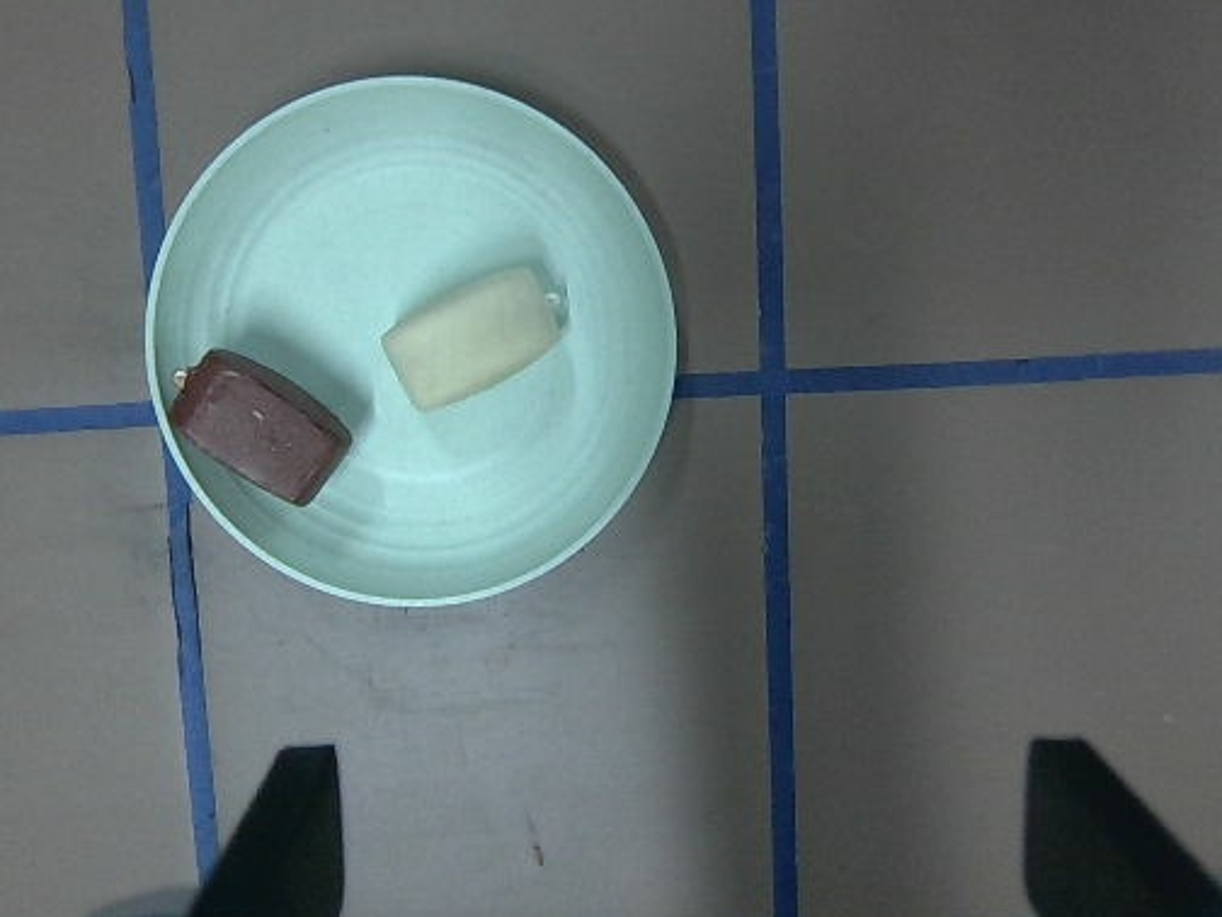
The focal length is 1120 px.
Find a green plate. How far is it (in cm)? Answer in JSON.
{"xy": [379, 192], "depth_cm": 44.0}
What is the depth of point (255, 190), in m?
0.433
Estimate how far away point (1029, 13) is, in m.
0.436
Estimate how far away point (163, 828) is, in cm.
47.3
